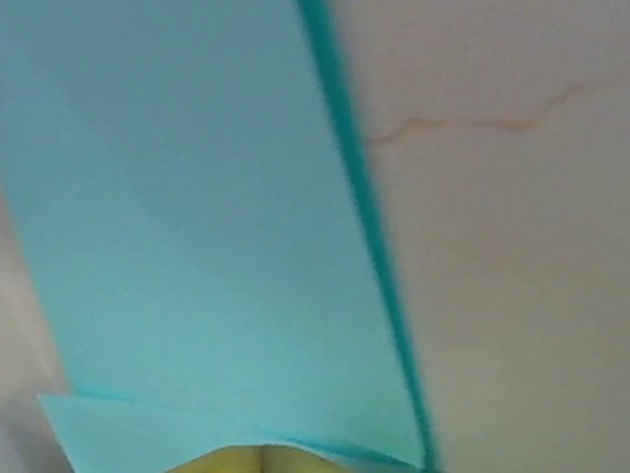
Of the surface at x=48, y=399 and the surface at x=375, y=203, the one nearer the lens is the surface at x=375, y=203.
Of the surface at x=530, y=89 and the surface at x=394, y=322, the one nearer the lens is the surface at x=530, y=89.
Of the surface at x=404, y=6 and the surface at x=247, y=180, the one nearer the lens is the surface at x=404, y=6.
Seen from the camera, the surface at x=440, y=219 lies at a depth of 8.3 cm.
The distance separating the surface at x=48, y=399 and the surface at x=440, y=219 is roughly 13.4 cm.
